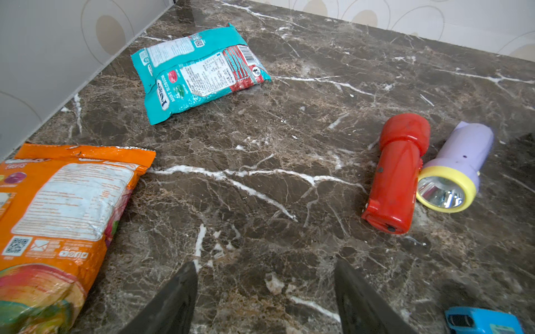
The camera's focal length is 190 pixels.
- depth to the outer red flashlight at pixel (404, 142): 20 cm.
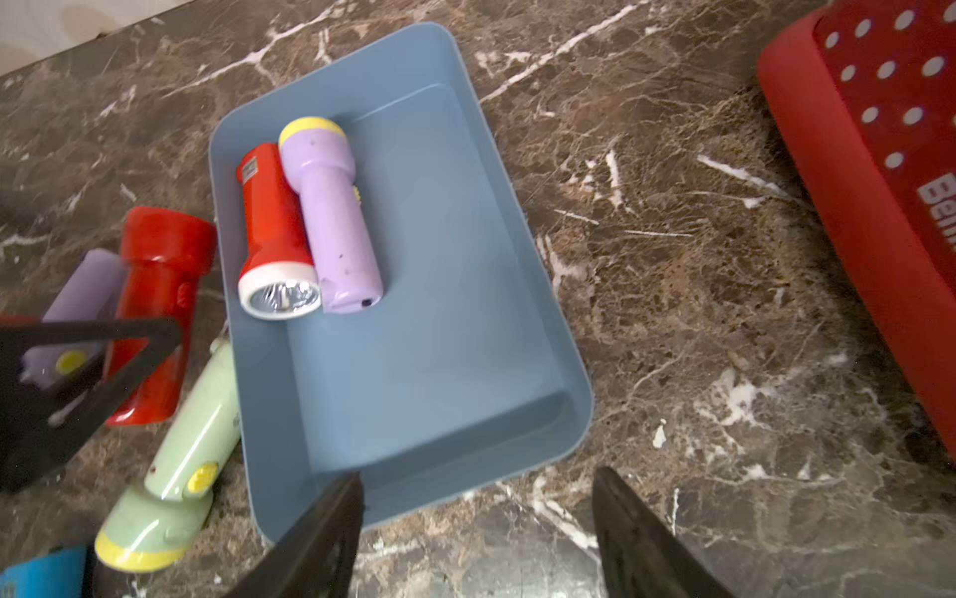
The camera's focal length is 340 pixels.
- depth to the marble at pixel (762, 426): 18 cm.
